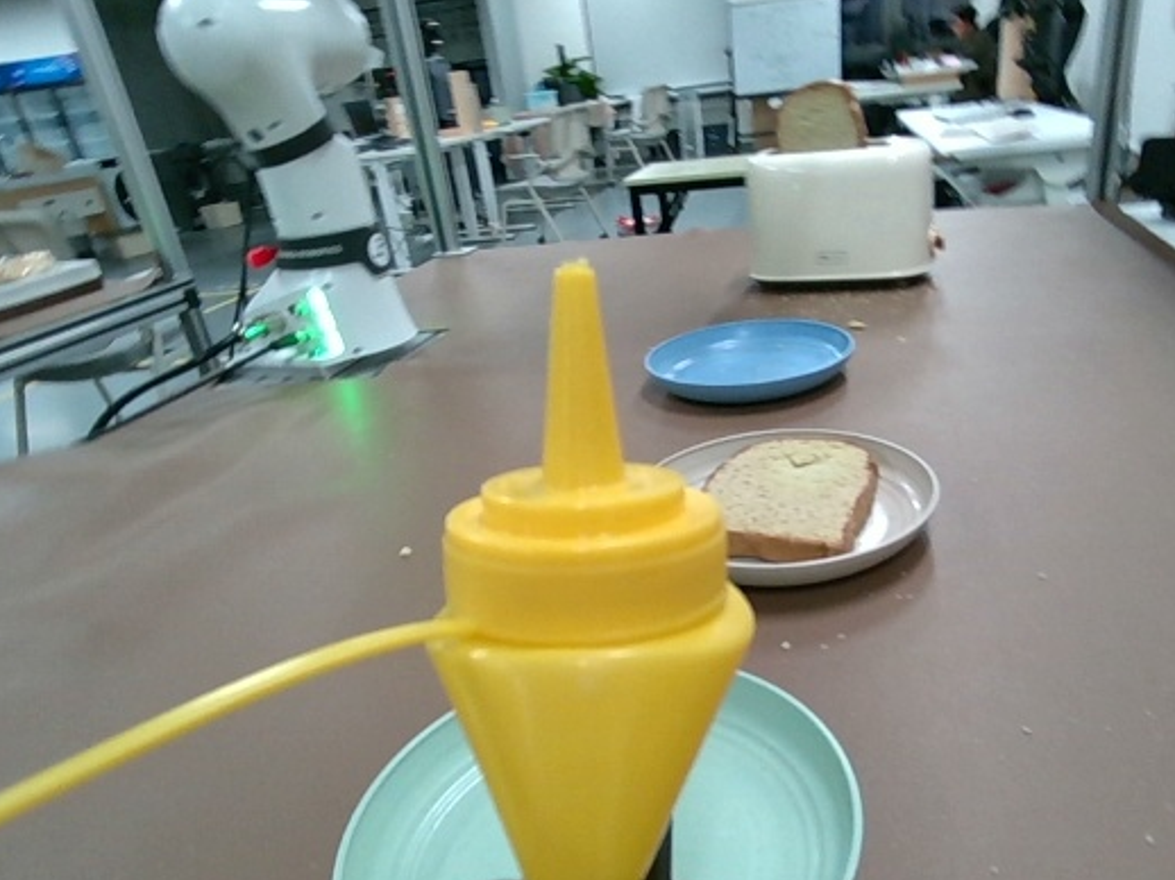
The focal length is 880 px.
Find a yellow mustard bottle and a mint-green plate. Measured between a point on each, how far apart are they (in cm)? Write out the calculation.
Yellow mustard bottle: pixel (590, 677), depth ≈ 10.6 cm
Mint-green plate: pixel (767, 815), depth ≈ 35.2 cm
Offset across the image ≈ 10.7 cm
Depth offset = 35.2 − 10.6 = 24.6 cm
Total distance = √(offset across the image² + depth offset²) = √(10.7² + 24.6²) = 26.8 cm
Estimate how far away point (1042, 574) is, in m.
0.495
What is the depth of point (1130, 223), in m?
1.302
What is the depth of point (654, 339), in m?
1.005
